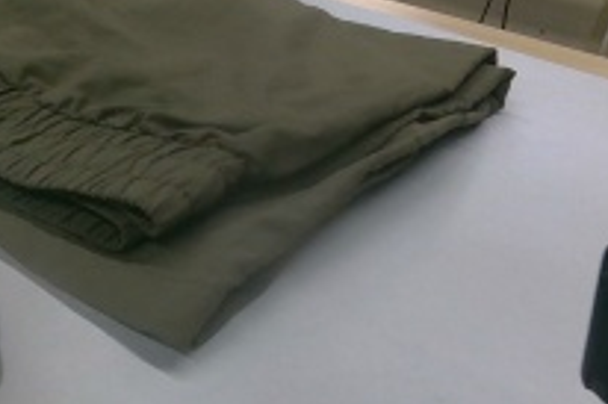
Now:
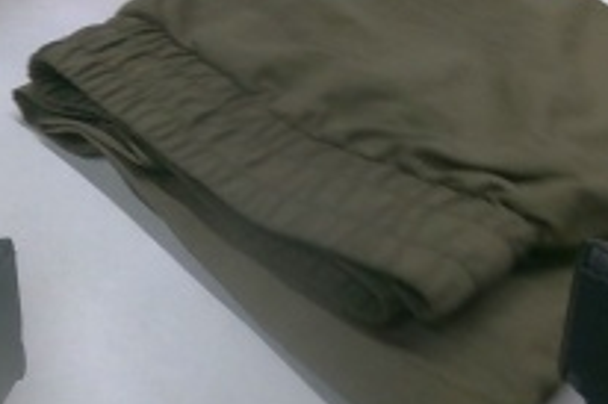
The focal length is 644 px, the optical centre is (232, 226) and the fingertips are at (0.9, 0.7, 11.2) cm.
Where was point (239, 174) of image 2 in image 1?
[5, 149]
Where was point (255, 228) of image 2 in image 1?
[17, 189]
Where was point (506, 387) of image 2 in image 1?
[212, 272]
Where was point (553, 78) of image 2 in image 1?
[276, 64]
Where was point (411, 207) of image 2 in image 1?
[145, 156]
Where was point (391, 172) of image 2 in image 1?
[133, 136]
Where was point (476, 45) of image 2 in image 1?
[221, 47]
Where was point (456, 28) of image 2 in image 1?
[206, 36]
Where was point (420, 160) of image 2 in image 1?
[155, 123]
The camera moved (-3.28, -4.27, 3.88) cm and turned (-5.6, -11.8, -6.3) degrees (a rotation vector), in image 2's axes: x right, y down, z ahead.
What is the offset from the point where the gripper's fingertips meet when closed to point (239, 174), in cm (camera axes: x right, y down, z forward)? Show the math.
Match in image 1: (5, 149)
Lens distortion: small
With the camera's turn undone = (5, 149) rotated by (5.6, 11.8, 6.3) degrees = (156, 73)
Disparity in y = 73 - 174 = -101 px
Pixels from centre = 73 - 226 = -153 px
Depth = (focal length × move down - pixels from centre × move ahead) / disparity = (644 × (-4.27) - (-153) × 3.88) / (-101) = (-2749.88 - (-593.64)) / (-101) = -2156.24 / (-101) = 21.3 cm
Right of the camera = (x - centre x) × depth / focal length = (239 - 232) × 21.3 / 644 = 0.2 cm
Down from the camera = (y - centre y) × depth / focal length = (174 - 226) × 21.3 / 644 = -1.7 cm
From the fingertips = (right, down, depth) - fingertips = (0.2, -1.7, 21.3) - (0.9, 0.7, 11.2) = (-0.7, -2.4, 10.1) cm
If I closed now, would that point be between the fingertips? no
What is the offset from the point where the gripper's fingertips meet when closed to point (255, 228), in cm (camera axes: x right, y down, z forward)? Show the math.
Match in image 1: (17, 189)
Lens distortion: small
With the camera's turn undone = (17, 189) rotated by (5.6, 11.8, 6.3) degrees = (163, 113)
Disparity in y = 113 - 228 = -115 px
Pixels from centre = 113 - 226 = -113 px
Depth = (focal length × move down - pixels from centre × move ahead) / disparity = (644 × (-4.27) - (-113) × 3.88) / (-115) = (-2749.88 - (-438.44)) / (-115) = -2311.44 / (-115) = 20.1 cm
Right of the camera = (x - centre x) × depth / focal length = (255 - 232) × 20.1 / 644 = 0.7 cm
Down from the camera = (y - centre y) × depth / focal length = (228 - 226) × 20.1 / 644 = 0.1 cm
From the fingertips = (right, down, depth) - fingertips = (0.7, 0.1, 20.1) - (0.9, 0.7, 11.2) = (-0.2, -0.6, 8.9) cm
If I closed now, would that point be between the fingertips? no
